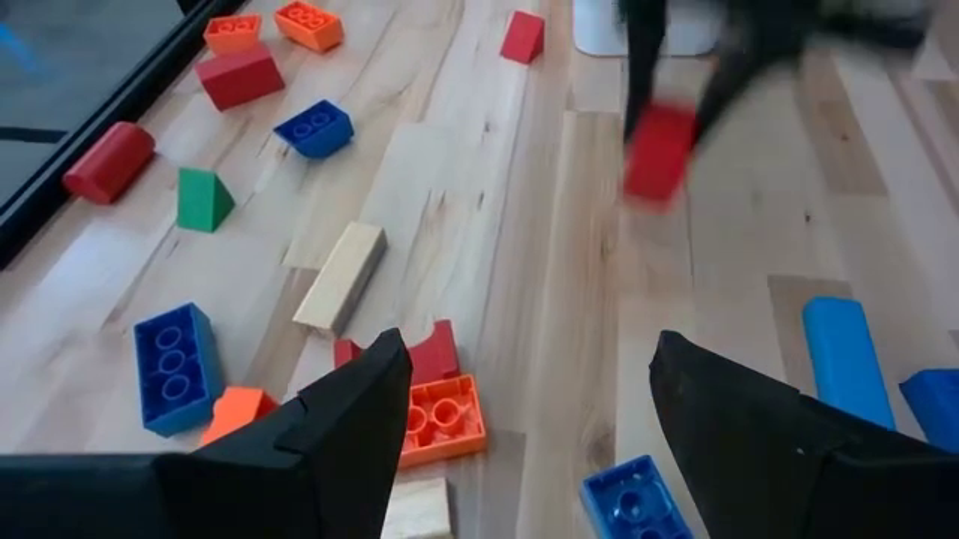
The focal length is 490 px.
How much jaw opening does the blue brick at (318, 129) require (centimetres)? Roughly is fine.
Answer: About 5 cm, judging by the image.
distance from camera to the blue block at (177, 358) (centimetres)? Roughly is fine.
Answer: Maybe 26 cm.
What's the depth to the red curved block at (101, 174) (centimetres)? Roughly is fine.
Answer: Its depth is about 34 cm.
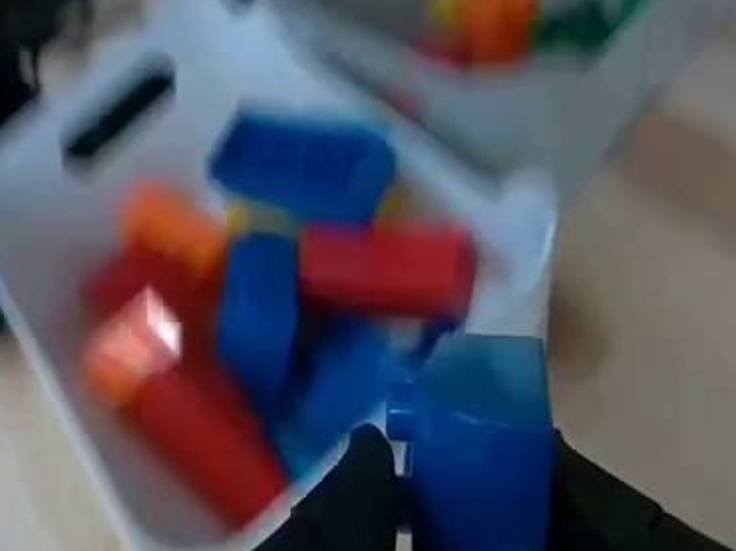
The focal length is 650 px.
How much jaw opening does the small blue block at (309, 166) require (centimetres)? Roughly is fine.
Answer: About 4 cm, judging by the image.
distance from camera to the red block at (396, 269) (centimetres)? Roughly is fine.
Answer: Maybe 23 cm.
What's the depth to the small blue block at (309, 166) (centimetres)? Roughly is fine.
Answer: Its depth is about 23 cm.
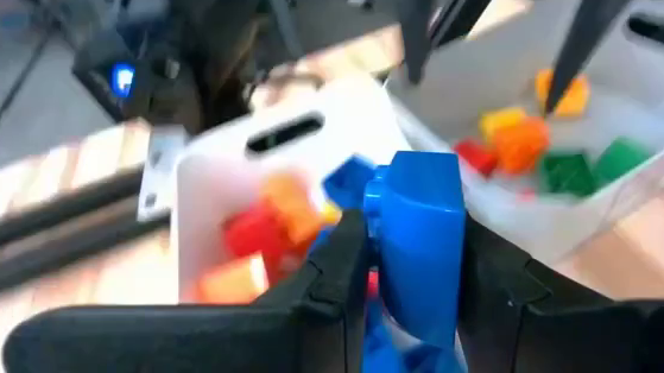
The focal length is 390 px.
How much jaw opening does the squarish block at (520, 140) require (centimetres)? Roughly is fine.
Answer: About 3 cm, judging by the image.
distance from camera to the squarish block at (520, 140) (centimetres)? Roughly is fine.
Answer: Maybe 27 cm.
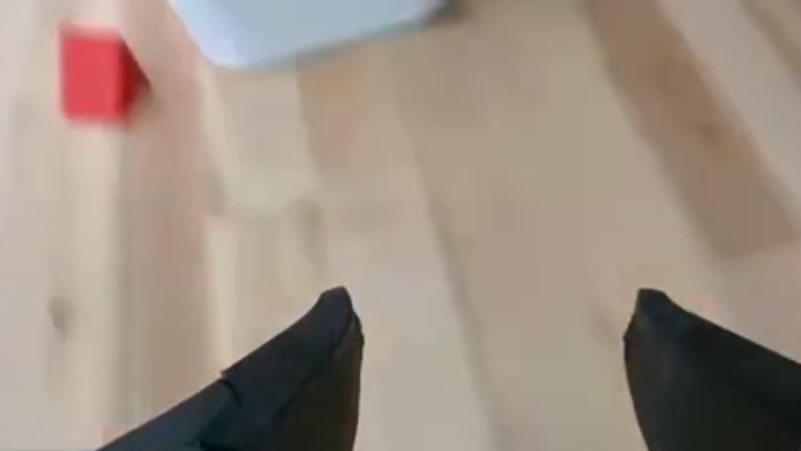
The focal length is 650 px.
distance from camera to the red block at (99, 75) (centimetres)? Roughly is fine.
Answer: Maybe 28 cm.
